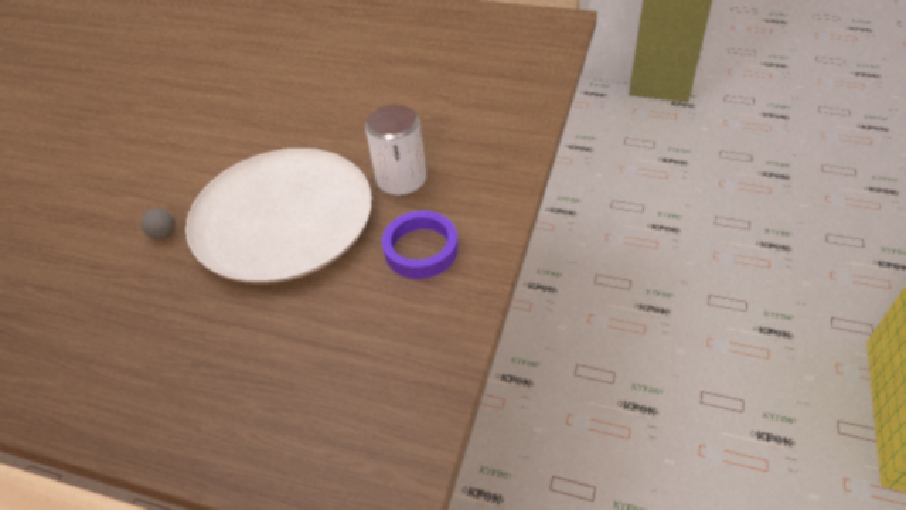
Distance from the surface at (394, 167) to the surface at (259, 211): 205 mm
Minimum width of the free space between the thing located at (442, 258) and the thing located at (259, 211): 30 mm
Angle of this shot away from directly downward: 41°
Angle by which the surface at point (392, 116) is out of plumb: 90°
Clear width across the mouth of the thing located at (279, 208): 252 mm
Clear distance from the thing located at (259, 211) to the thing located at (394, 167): 15 mm
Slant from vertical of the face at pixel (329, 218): 90°
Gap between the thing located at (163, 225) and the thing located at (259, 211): 22 mm
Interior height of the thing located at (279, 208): 20 mm
